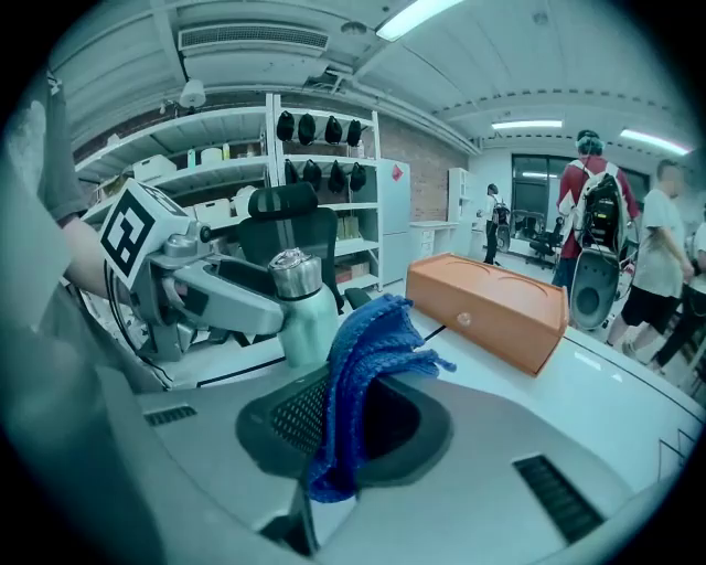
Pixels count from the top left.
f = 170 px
1. Find the distance between the point at [383, 243] and the camera. Use m.
It's about 1.91 meters away.
2. the point at [317, 279] further from lens than the point at [357, 274]
No
3. Checking: how far is the point at [410, 252] from my camera right now in m?
Close to 2.27 meters.
4. Distance between the point at [383, 243] and the point at [317, 279] please
Use m.
My estimate is 1.86 meters.
5. What's the z-distance of the point at [478, 162] from the camera in m?
I'd estimate 3.25 meters.
6. Please verify whether the lens is less than 4 meters from the point at [394, 267].
Yes
7. How far off is the point at [391, 231] from whoever took this picture in m?
It's 1.93 meters away.
